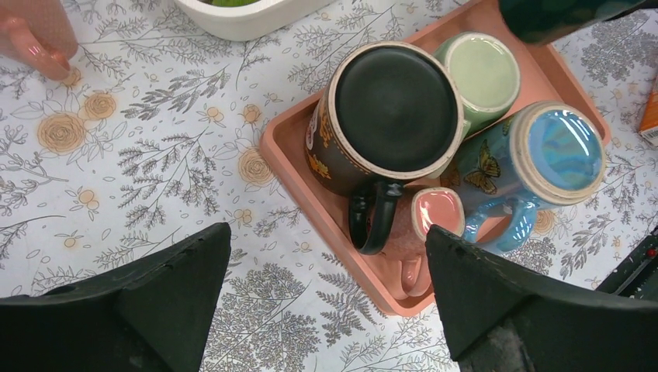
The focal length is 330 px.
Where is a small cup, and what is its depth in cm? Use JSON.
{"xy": [473, 54], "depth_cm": 28.1}
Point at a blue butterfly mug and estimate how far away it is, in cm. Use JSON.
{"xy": [526, 168], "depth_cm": 24.3}
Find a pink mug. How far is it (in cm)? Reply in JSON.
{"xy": [25, 23], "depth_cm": 24.7}
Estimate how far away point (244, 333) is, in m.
0.309
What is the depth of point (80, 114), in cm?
31.3
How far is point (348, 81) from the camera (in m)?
0.228
